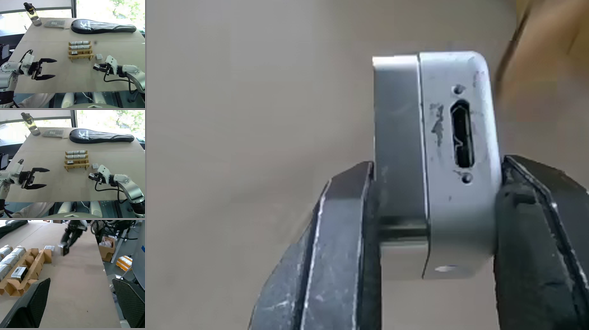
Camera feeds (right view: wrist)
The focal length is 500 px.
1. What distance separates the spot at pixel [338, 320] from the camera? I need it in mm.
It's roughly 61 mm from the lens.
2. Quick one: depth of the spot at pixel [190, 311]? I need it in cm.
Maybe 14.2 cm.
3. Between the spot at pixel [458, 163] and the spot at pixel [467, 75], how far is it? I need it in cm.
That's roughly 1.9 cm.
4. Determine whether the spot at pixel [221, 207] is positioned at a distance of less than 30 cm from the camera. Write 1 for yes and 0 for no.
1
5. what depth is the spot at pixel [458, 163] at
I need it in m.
Its depth is about 0.091 m.
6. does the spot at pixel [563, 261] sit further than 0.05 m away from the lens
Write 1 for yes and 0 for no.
1
